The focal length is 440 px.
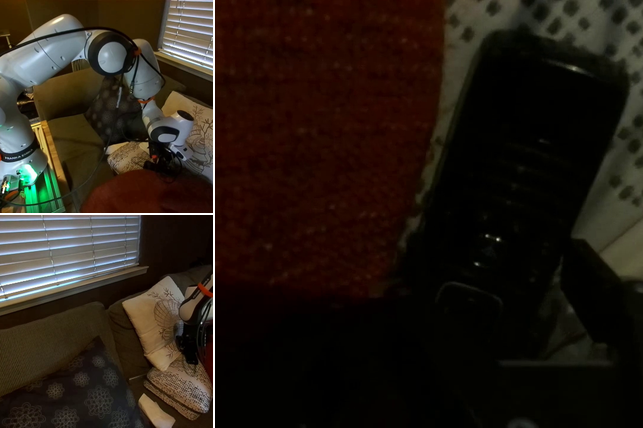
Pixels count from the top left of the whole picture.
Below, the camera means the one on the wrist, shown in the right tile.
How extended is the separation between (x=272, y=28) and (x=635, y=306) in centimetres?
11.4

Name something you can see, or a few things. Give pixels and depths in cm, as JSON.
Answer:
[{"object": "black remote", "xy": [532, 131], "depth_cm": 14.7}]

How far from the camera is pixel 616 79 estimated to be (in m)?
0.142

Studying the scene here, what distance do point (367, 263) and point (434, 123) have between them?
5.1 cm

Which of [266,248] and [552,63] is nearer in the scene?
[266,248]

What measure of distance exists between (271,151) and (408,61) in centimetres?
4.9

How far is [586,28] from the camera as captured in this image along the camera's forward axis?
155 mm

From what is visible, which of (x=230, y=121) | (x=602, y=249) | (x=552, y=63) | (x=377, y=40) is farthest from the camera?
(x=602, y=249)

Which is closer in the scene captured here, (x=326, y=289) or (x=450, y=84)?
(x=326, y=289)

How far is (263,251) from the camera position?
10.4cm

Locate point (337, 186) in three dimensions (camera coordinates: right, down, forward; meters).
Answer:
(-0.025, -0.007, 0.117)

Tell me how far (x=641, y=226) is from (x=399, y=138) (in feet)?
0.352

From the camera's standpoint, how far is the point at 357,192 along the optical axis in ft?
0.398

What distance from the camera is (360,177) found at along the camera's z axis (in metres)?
0.122

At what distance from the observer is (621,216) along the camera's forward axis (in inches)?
6.89

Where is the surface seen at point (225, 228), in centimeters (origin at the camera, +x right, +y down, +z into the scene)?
(-4.7, 0.3, 9.9)

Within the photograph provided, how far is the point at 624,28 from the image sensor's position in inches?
6.11

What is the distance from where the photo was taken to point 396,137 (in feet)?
0.425
